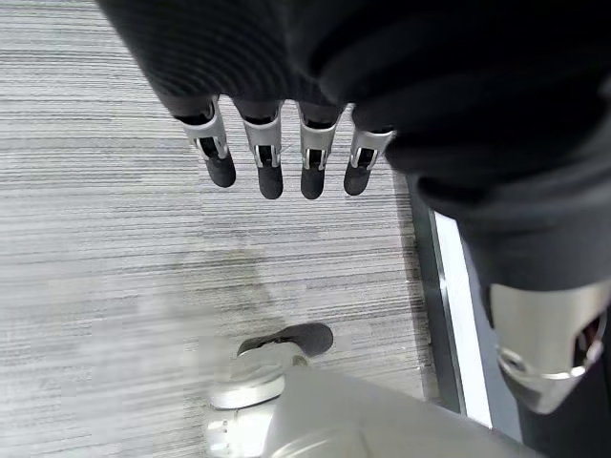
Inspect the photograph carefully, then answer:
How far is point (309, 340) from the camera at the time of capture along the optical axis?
1.776ft

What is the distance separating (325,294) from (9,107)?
624 mm

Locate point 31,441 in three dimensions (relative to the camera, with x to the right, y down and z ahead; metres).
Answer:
(-0.424, 0.296, 0.444)

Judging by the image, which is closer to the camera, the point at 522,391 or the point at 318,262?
the point at 522,391

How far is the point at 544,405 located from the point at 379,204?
1.723 ft

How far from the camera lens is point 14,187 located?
479 millimetres

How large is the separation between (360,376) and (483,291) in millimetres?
523

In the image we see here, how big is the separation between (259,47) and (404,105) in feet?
0.11

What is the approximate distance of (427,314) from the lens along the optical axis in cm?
58.4

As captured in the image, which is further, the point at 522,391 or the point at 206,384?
the point at 206,384

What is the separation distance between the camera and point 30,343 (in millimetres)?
459

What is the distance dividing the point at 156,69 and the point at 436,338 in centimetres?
58.1

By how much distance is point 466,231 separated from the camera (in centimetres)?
7.3

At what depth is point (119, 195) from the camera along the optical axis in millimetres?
509

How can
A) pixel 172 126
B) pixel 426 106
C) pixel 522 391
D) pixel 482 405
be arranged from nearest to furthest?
pixel 426 106
pixel 522 391
pixel 482 405
pixel 172 126

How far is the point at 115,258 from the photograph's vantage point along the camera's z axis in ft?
1.63

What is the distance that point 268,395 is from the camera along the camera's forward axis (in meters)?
0.21

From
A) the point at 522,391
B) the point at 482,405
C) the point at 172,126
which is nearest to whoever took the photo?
the point at 522,391

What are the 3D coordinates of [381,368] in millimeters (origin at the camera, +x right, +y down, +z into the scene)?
(130, 230, 561)

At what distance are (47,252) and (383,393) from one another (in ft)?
1.85

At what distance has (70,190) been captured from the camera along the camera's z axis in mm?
494

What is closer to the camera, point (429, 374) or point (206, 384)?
point (206, 384)

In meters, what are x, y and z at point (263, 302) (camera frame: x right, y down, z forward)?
(-0.086, 0.102, 0.534)
